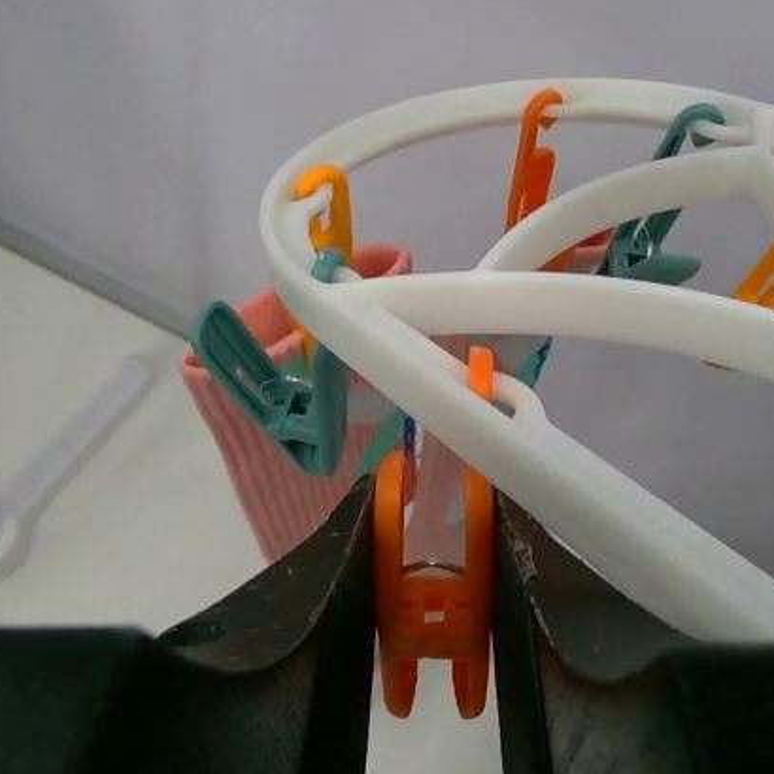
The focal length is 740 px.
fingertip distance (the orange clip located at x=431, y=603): 28 millimeters
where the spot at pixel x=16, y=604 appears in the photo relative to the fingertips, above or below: below
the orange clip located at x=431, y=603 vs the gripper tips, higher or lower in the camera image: lower
